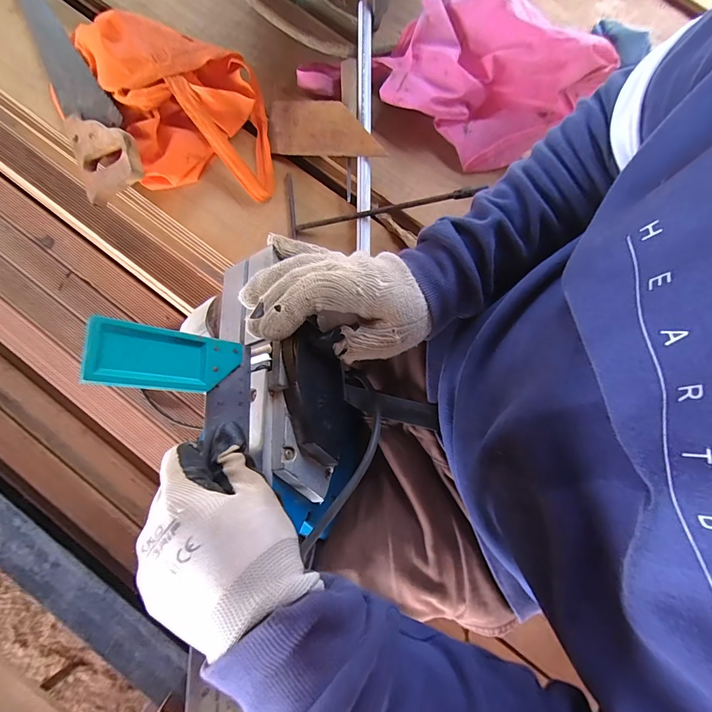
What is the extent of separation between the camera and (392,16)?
63.4 centimetres

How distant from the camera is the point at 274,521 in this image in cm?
21.9

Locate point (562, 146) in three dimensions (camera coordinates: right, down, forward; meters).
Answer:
(0.171, -0.174, 0.313)

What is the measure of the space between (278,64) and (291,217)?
0.863 ft

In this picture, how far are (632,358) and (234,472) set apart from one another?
0.24 metres

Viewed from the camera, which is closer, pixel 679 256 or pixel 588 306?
pixel 679 256

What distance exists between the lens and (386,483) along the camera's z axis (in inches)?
14.39

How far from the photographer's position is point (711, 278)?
169 mm

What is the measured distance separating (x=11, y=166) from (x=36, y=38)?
0.28m

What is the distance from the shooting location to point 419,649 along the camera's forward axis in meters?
0.22

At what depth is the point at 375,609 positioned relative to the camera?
21.4cm

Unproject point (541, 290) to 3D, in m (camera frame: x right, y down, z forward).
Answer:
(0.142, -0.051, 0.289)

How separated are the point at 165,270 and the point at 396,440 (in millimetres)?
618

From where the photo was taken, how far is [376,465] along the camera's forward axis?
1.219ft

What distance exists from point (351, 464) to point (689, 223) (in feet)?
1.07

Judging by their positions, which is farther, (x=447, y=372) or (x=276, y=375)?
(x=447, y=372)

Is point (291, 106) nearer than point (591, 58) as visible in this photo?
No

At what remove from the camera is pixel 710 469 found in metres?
0.16

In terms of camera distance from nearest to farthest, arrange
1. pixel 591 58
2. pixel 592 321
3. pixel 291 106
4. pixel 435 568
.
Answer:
pixel 592 321 → pixel 435 568 → pixel 591 58 → pixel 291 106

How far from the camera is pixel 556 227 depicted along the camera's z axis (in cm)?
31.6

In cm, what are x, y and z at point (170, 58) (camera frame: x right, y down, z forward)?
(-26.8, -42.8, 54.3)

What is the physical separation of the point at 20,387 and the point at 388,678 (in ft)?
3.27

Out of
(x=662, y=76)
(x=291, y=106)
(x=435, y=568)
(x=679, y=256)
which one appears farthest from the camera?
(x=291, y=106)
